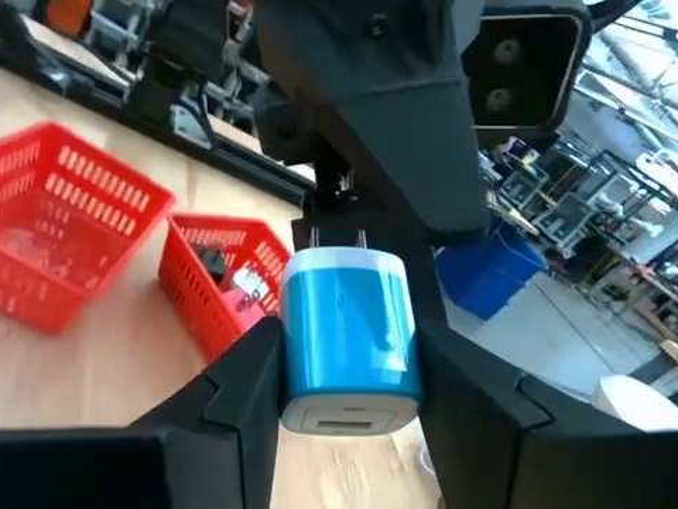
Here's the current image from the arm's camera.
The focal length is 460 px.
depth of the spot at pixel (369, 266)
About 9.9 centimeters.
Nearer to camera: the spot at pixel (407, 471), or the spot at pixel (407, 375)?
The spot at pixel (407, 375).
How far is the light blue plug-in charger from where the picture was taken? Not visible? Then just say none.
About 9.0 centimeters.
